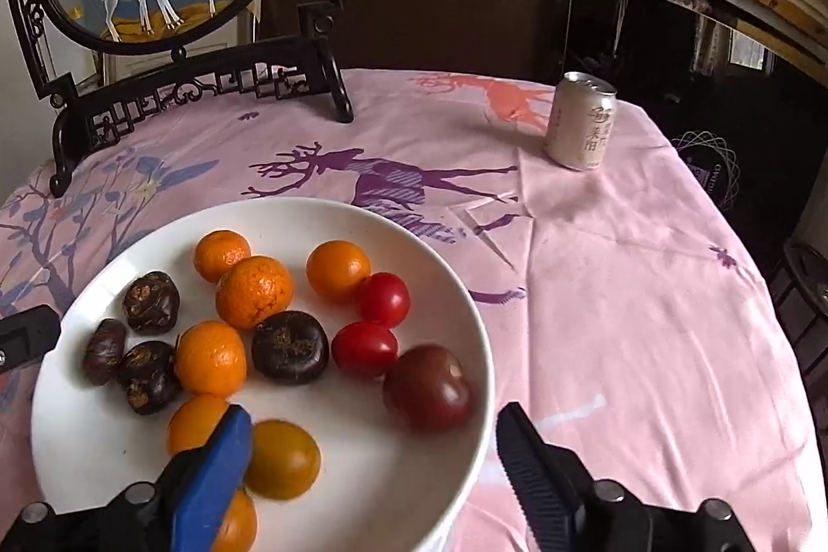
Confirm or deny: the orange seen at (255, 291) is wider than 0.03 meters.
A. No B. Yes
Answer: B. Yes
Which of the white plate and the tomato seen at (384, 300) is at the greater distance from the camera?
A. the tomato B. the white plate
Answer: A. the tomato
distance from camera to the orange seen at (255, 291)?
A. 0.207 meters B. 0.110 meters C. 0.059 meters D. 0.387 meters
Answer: A. 0.207 meters
